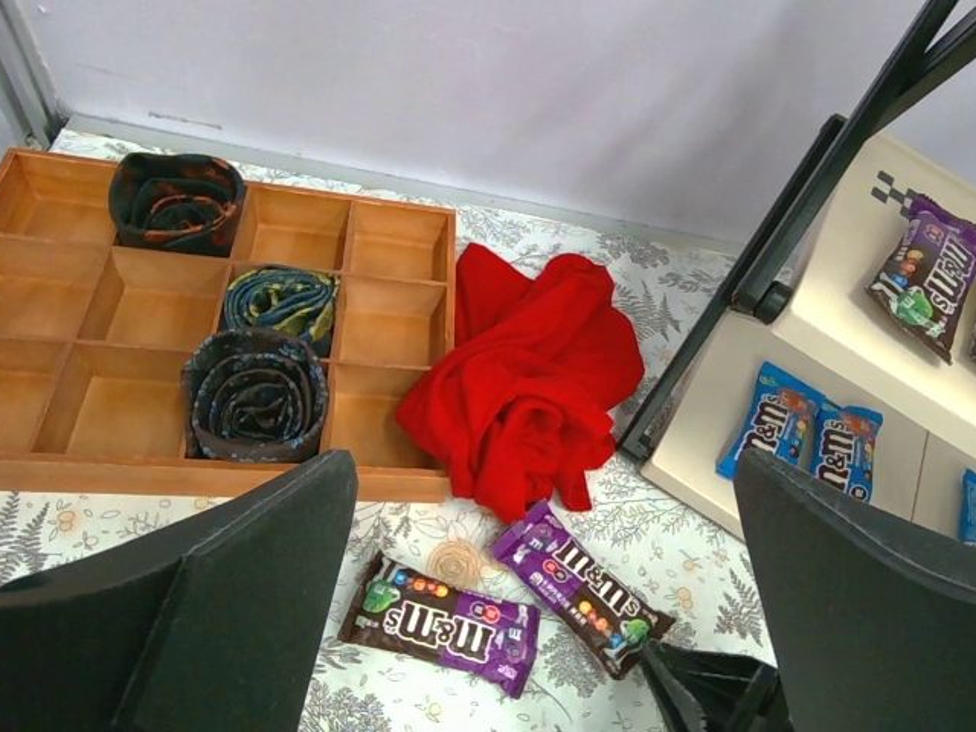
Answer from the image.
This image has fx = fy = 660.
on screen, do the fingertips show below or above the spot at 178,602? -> Above
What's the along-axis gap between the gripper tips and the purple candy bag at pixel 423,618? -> 71 millimetres
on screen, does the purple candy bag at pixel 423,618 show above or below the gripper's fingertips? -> Below
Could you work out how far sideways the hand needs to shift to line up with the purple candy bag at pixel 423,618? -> Left: 86 millimetres
